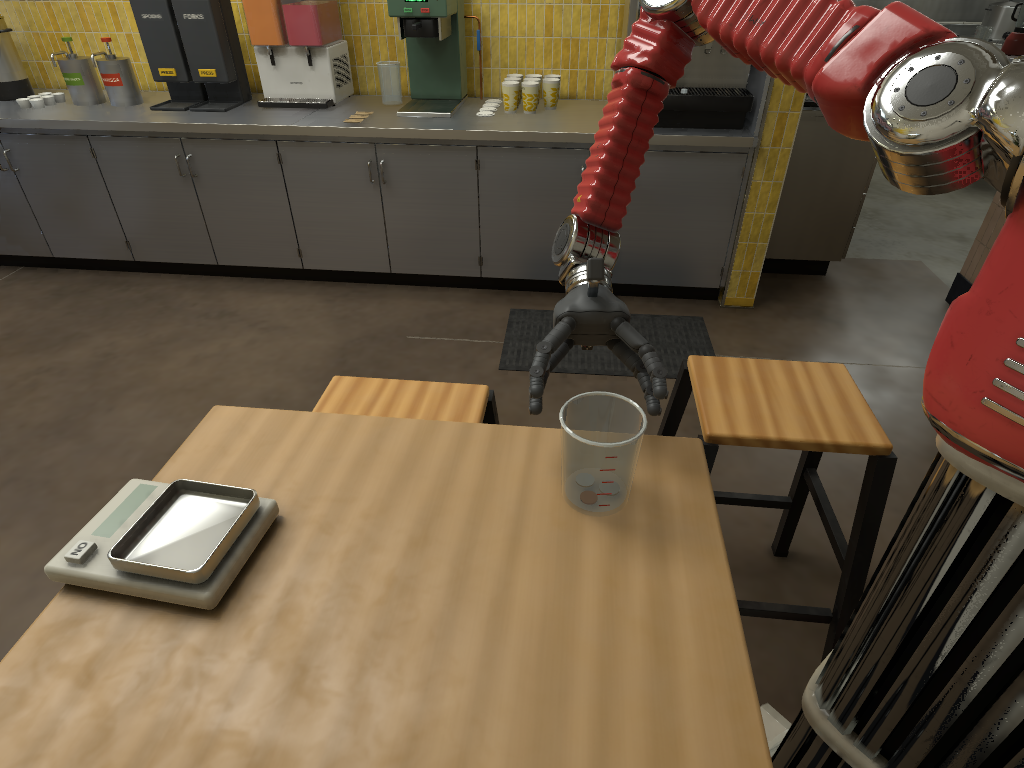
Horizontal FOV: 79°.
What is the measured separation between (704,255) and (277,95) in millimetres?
2411

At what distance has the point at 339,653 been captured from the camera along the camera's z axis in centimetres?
54.6

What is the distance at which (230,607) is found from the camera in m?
0.585

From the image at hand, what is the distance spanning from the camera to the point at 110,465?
2281 millimetres

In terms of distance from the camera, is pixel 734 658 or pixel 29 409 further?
pixel 29 409

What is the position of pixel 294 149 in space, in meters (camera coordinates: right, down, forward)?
(-1.076, -1.160, 3.042)

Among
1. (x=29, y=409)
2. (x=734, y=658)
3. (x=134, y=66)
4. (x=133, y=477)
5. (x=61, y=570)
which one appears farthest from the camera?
(x=134, y=66)

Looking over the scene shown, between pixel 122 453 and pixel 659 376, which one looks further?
pixel 122 453

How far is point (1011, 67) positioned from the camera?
471 mm

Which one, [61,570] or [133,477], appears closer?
[61,570]

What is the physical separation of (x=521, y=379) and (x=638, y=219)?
3.412 ft

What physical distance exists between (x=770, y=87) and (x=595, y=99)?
41.77 inches

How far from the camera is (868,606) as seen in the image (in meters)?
0.708

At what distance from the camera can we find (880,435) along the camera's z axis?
48.19 inches

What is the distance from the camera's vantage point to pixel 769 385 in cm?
136.5

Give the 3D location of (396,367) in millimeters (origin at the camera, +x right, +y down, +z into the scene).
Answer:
(-528, -75, 2812)

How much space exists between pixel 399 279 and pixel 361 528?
2.950m

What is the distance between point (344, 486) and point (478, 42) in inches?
125.43

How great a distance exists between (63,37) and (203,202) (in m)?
1.104

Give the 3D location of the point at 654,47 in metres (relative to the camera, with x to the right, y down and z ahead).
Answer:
(0.171, -0.403, 0.737)

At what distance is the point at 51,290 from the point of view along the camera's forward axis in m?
3.454

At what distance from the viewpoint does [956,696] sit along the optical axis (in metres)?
0.641

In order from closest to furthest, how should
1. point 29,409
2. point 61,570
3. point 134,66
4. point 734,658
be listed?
point 734,658, point 61,570, point 29,409, point 134,66
